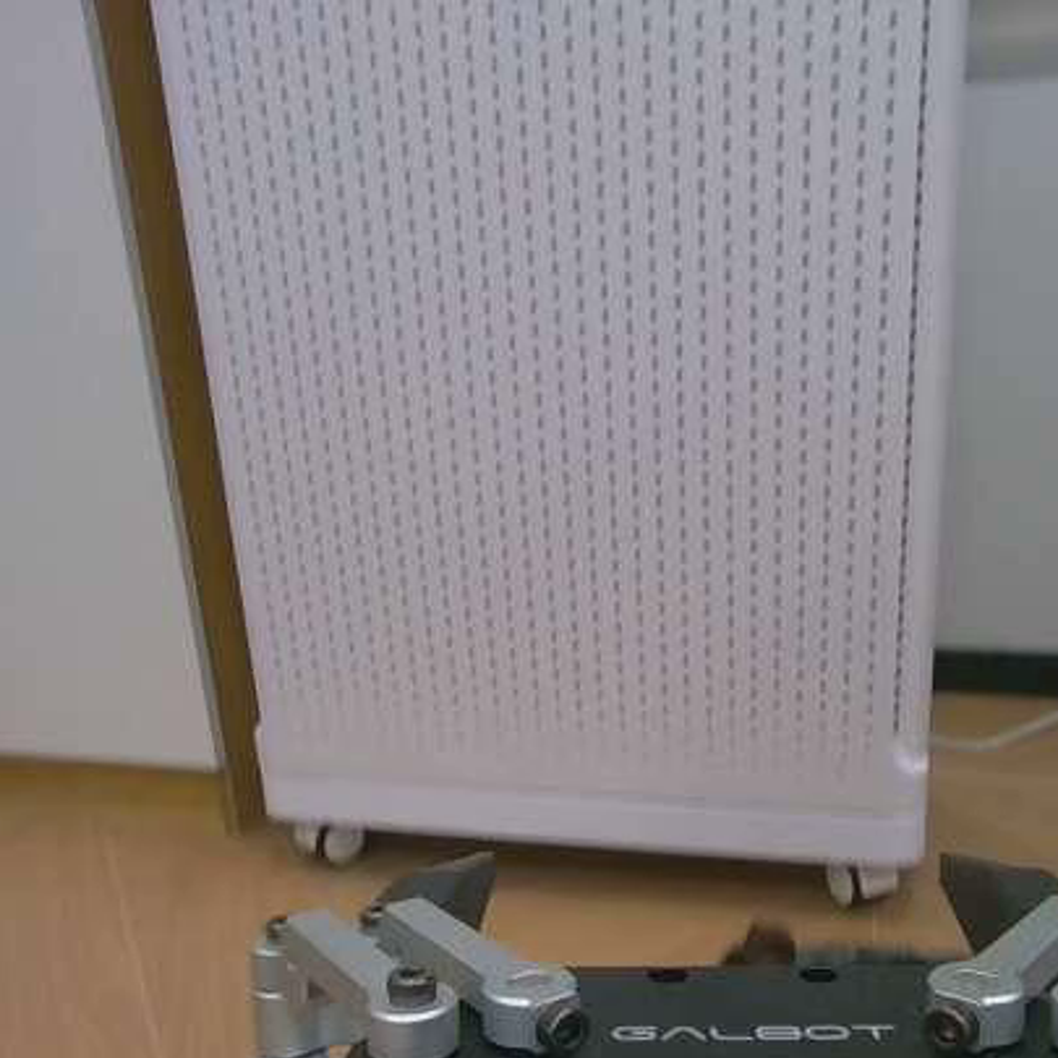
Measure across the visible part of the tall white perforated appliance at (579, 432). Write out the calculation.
True size ≈ 54.8 cm
Edge pixels: (220, 432), (941, 432)
Apparent size = 941 − 220 = 721 px
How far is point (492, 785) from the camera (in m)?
0.851
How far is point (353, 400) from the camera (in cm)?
77.2
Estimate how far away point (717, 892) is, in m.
0.883
